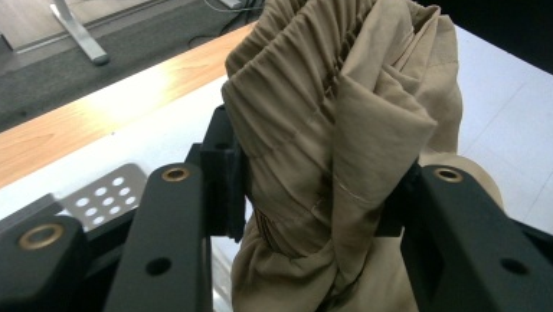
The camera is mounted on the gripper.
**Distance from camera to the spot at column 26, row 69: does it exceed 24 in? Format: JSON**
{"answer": true}

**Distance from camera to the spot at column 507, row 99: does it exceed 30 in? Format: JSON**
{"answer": false}

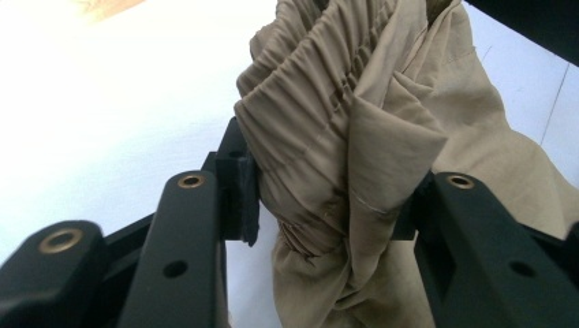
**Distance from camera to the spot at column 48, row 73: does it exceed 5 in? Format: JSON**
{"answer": true}

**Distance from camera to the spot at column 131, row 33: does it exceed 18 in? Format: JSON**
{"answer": false}

